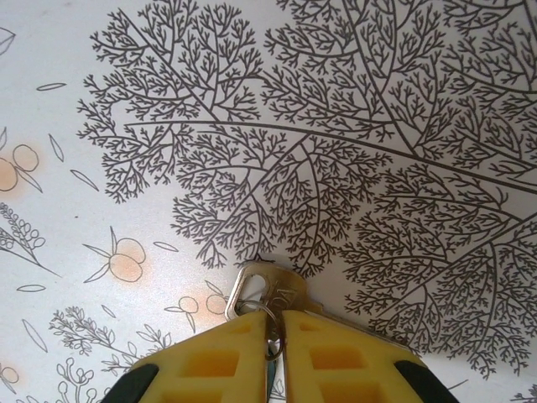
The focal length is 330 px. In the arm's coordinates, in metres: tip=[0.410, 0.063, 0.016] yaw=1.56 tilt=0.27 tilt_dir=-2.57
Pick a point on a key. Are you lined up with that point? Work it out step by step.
Key: pixel (250, 288)
Spot straight below the gripper: (276, 319)
Error right in the image ≈ -0.008 m
Error up in the image ≈ 0.010 m
Image right, in the arm's axes = (cos(yaw), sin(yaw)) = (cos(1.56), sin(1.56)) = (0.011, 1.000)
Image up, in the arm's axes = (-sin(yaw), cos(yaw)) = (-1.000, 0.011)
Move = error right × image right + error up × image up = -0.008 × (0.011, 1.000) + 0.010 × (-1.000, 0.011) = (-0.010, -0.008) m
New position = tip + move = (0.410, 0.063) + (-0.010, -0.008) = (0.400, 0.055) m
Distance to move = √((-0.010)² + (-0.008)²) = 0.013 m
Lined up (within 0.02 m)? 0.013 < 0.02, so yes
